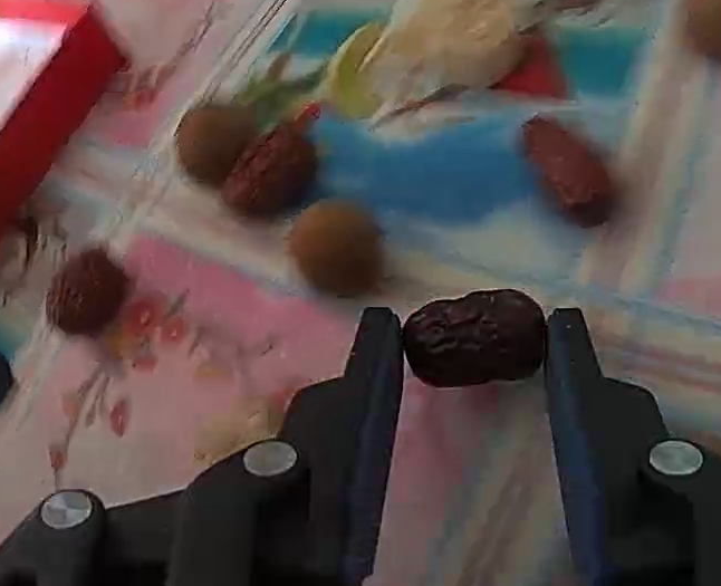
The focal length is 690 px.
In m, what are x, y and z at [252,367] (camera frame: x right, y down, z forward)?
(-0.025, 0.018, 0.160)

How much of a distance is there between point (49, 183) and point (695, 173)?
21.0cm

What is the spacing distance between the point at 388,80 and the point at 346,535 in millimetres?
137

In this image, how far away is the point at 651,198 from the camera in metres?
0.14

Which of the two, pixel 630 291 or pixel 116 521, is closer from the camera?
pixel 116 521

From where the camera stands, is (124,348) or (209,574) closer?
(209,574)

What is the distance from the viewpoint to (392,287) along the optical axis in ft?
0.51

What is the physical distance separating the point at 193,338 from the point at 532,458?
88 millimetres

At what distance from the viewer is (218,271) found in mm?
177

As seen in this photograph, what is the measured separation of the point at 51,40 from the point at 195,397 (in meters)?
0.20

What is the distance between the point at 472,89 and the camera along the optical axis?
17.1 centimetres

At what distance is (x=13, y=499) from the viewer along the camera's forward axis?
170mm

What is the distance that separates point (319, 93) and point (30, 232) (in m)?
0.12

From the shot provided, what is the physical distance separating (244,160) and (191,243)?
3.0 cm

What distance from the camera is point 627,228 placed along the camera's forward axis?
0.14m

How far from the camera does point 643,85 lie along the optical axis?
0.15m

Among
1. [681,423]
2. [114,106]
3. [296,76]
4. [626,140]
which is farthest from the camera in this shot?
[114,106]

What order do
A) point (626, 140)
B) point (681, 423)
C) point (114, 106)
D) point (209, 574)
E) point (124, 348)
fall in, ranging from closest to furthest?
point (209, 574)
point (681, 423)
point (626, 140)
point (124, 348)
point (114, 106)

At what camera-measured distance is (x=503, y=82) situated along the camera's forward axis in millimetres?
168

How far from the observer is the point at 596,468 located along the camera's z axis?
0.09 m

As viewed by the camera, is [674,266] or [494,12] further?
[494,12]

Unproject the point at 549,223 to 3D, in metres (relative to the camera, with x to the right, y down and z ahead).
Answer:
(0.041, -0.015, 0.145)

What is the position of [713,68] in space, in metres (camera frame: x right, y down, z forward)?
(0.085, -0.052, 0.143)
